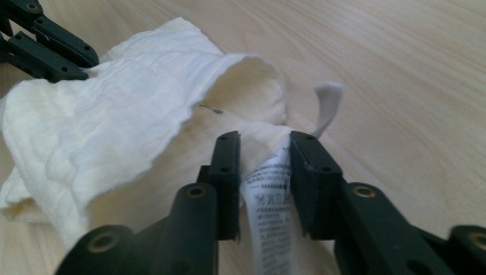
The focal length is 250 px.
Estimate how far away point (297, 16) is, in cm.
17.4
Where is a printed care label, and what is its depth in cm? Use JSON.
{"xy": [269, 206], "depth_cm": 8.8}
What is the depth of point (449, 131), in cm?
11.5
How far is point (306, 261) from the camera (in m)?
0.096
